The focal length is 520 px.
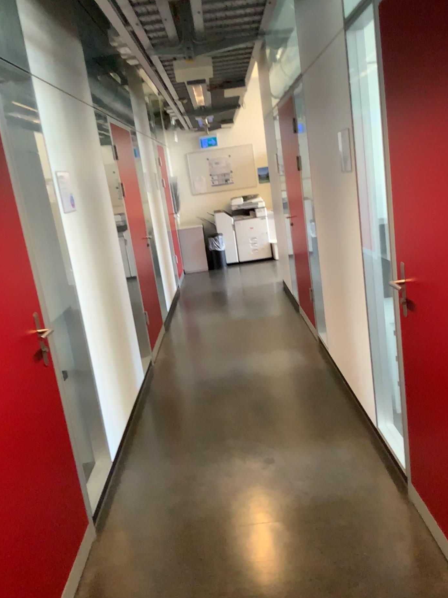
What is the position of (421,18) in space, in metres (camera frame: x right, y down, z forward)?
(0.59, -0.83, 1.52)

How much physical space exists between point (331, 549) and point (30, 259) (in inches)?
68.6

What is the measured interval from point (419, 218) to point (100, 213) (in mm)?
2193

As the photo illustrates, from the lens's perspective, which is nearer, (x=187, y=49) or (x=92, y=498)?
(x=92, y=498)

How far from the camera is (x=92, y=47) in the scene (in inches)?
146

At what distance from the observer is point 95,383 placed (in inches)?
113

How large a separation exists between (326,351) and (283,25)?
239cm

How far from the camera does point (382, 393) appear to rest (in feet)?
8.71

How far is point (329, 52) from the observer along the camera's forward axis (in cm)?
266

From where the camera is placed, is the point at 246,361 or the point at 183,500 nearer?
the point at 183,500

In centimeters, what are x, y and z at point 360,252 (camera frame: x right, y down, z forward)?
(72, -25, 271)

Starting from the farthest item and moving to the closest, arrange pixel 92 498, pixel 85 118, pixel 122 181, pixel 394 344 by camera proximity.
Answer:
pixel 122 181 > pixel 85 118 > pixel 92 498 > pixel 394 344

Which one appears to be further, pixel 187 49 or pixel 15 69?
pixel 187 49

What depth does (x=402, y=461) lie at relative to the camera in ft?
7.62

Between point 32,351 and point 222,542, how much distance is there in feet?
3.86

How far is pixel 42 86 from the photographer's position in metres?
2.59

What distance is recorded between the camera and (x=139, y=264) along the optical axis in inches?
181

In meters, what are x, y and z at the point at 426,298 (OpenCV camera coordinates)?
(0.75, 0.00, 1.92)

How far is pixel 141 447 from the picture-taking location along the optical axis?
126 inches

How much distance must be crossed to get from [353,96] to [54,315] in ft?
5.80

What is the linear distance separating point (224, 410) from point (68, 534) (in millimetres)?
1565

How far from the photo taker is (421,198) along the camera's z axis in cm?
176

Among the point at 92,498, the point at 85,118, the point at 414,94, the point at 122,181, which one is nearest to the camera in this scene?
the point at 414,94
